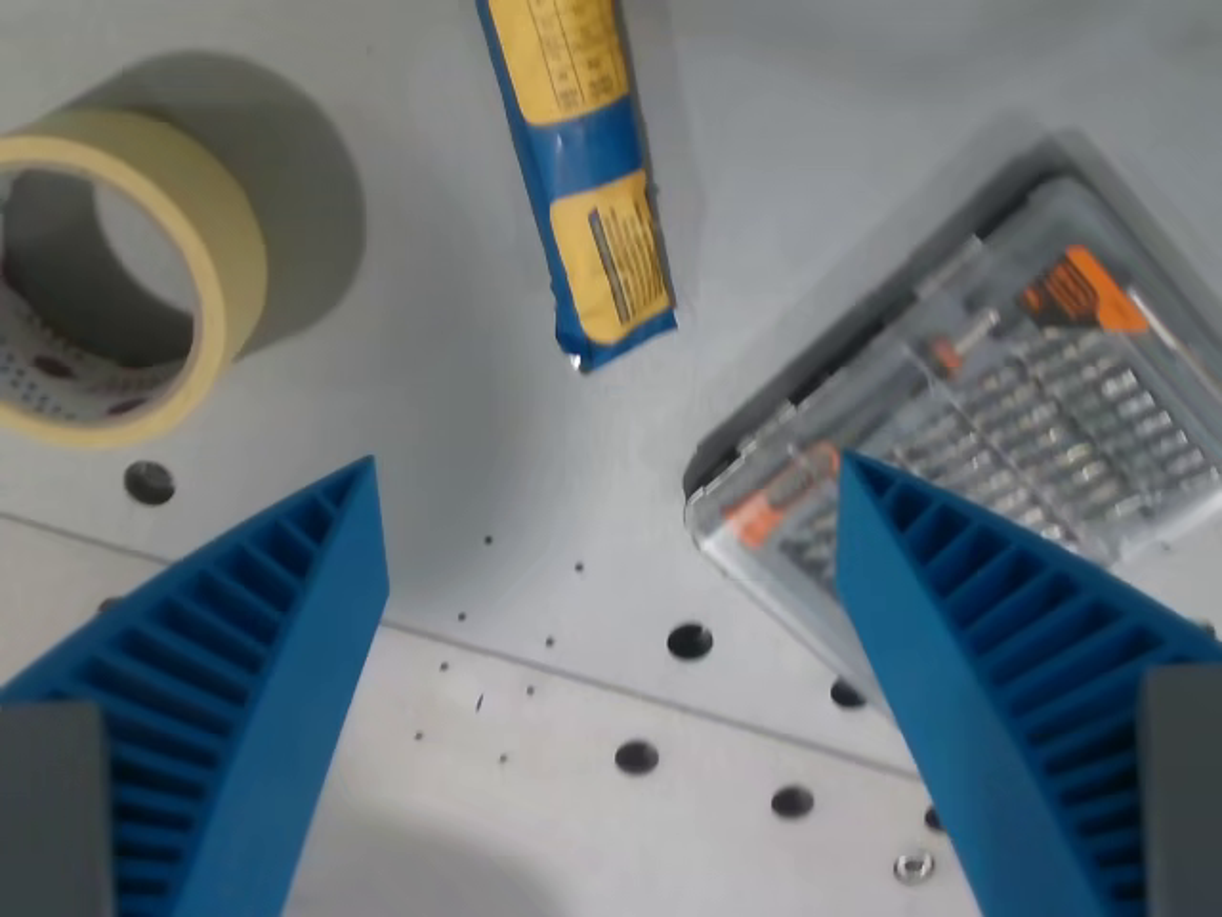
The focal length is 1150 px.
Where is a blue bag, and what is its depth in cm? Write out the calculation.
Location: (585, 178)
Opposite edges: (526, 186), (646, 157)
Apparent size = sqrt((646 - 526)^2 + (186 - 157)^2) = 123 px
True size: about 3.8 cm
Distance from the camera = focal length * true size / apparent size = 1150 * 3.8 / 123 = 35.5 cm
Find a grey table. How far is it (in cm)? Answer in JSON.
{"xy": [573, 629], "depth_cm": 45.2}
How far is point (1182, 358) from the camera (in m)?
0.382
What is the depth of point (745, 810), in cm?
49.1
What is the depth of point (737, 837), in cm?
49.7
